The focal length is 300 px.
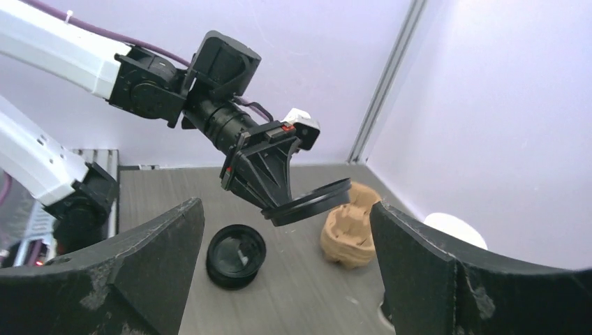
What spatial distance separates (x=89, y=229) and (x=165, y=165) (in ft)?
1.348

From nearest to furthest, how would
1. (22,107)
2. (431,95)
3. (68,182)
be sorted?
(68,182), (22,107), (431,95)

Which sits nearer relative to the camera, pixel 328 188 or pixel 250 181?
pixel 328 188

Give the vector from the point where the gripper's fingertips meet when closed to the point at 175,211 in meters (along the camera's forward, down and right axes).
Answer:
(-0.024, -0.001, -0.046)

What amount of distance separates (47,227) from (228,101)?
0.410 m

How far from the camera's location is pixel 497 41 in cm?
65.2

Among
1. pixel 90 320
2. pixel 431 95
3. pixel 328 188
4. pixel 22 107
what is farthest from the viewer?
pixel 431 95

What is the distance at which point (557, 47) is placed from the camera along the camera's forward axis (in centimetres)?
56.1

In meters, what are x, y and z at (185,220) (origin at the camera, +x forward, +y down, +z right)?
(0.125, 0.020, -0.044)

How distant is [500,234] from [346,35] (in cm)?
59.9

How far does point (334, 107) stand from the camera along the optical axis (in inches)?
35.73

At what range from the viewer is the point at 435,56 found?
0.789 meters

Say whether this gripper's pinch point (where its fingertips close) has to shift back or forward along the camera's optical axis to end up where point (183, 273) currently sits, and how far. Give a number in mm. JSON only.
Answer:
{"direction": "back", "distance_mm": 26}

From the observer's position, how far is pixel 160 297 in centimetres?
10.1

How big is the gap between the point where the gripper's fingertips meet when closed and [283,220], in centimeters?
12.4

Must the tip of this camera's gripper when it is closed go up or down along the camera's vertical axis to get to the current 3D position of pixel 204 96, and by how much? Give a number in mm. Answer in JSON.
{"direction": "up", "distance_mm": 110}

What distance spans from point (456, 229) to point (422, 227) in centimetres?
38.9

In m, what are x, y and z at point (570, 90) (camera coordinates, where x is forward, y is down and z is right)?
(0.545, -0.148, 0.508)

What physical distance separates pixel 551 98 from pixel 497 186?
198 mm

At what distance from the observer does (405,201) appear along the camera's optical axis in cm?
87.4

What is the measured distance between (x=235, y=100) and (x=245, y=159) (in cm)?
9.9

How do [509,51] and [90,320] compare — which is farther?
[509,51]

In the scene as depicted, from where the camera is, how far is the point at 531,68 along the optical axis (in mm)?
597

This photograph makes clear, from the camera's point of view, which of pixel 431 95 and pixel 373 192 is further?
pixel 431 95

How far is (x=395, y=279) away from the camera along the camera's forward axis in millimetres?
115

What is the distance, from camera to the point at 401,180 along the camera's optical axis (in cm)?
89.8

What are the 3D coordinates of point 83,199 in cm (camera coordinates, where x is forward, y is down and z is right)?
(39.7, 3.8, -27.7)
